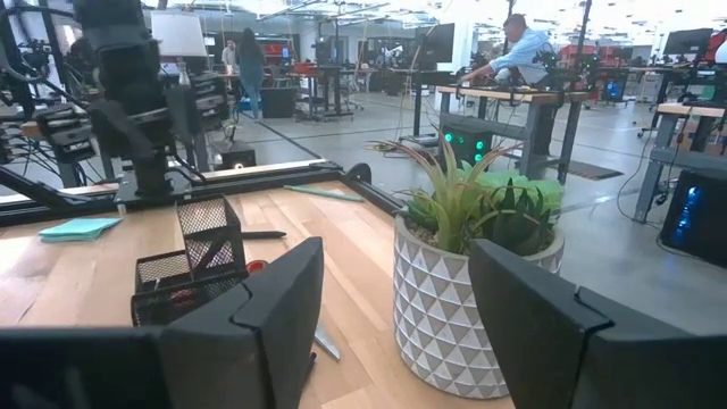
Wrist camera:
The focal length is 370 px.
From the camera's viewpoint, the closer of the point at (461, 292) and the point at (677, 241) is the point at (461, 292).
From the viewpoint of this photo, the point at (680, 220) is 2.15 metres away.
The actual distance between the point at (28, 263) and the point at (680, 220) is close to 2.87 metres.
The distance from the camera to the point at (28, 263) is 0.48 metres.
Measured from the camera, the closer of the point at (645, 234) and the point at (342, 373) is the point at (342, 373).
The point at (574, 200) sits 2.90 metres from the camera.
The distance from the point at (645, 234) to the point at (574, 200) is 0.61 metres.
